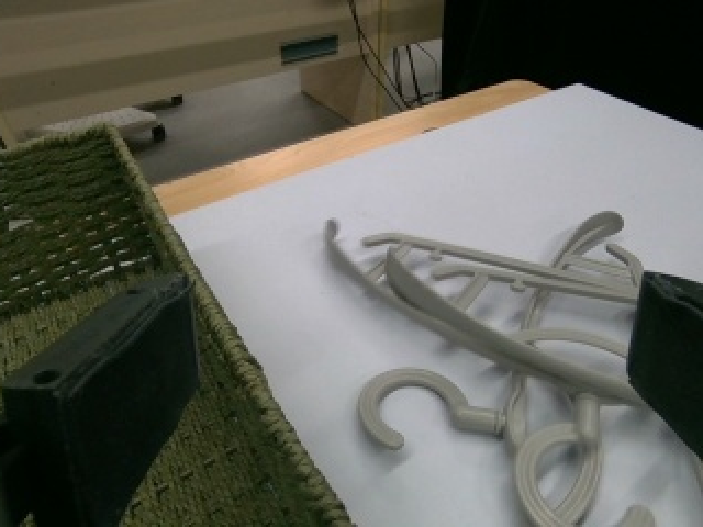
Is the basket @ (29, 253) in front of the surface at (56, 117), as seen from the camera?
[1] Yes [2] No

1

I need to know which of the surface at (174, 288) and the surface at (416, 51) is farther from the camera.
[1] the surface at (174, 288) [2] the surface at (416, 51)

2

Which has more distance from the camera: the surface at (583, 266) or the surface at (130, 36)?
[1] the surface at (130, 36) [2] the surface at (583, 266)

1

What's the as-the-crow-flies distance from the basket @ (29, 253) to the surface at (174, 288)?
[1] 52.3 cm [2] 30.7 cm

2

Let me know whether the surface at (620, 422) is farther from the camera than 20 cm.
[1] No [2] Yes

2

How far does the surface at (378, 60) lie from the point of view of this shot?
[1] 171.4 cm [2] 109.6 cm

1

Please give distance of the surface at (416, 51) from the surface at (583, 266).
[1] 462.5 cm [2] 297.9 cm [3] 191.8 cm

3

